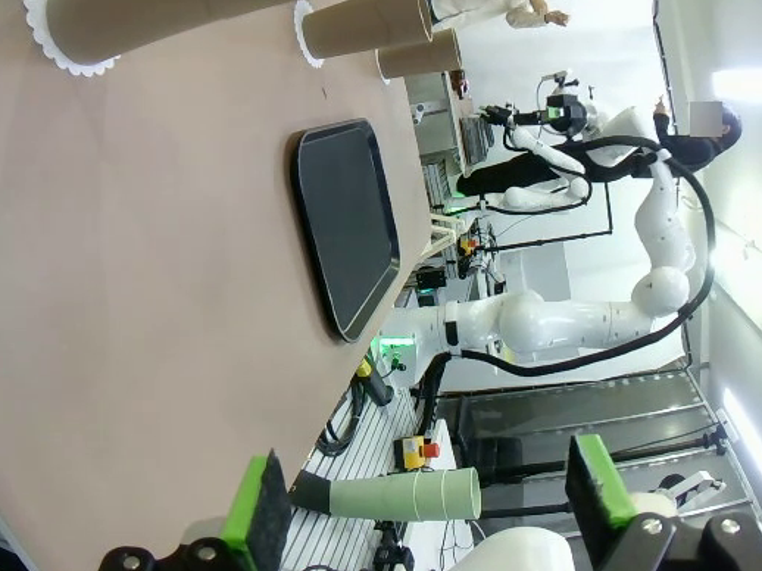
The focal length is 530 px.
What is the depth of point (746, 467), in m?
2.874
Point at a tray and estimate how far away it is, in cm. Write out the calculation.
Position in the image: (339, 178)
Edge pixels: (326, 127), (368, 318)
Size in the image = sqrt((368 - 326)^2 + (318 - 127)^2) = 196 px
True size ≈ 27.0 cm
Depth = focal length * true size / size in the image = 530 * 27.0 / 196 = 73.0 cm
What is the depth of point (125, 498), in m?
0.253
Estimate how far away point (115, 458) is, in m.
0.254
